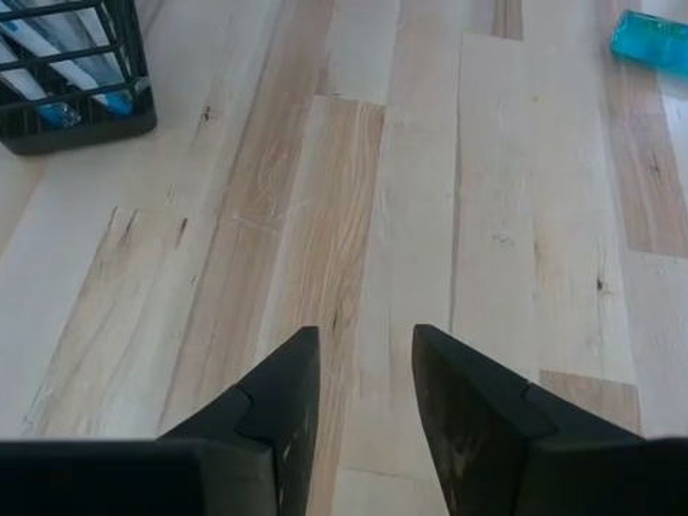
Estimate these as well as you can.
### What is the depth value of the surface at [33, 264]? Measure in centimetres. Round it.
About 22 centimetres

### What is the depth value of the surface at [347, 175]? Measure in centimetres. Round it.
About 26 centimetres

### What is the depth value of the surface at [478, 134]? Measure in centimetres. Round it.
About 28 centimetres

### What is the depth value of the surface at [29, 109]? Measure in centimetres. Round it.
About 23 centimetres

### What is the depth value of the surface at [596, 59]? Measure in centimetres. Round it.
About 32 centimetres

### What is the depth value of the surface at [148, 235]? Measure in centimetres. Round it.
About 23 centimetres

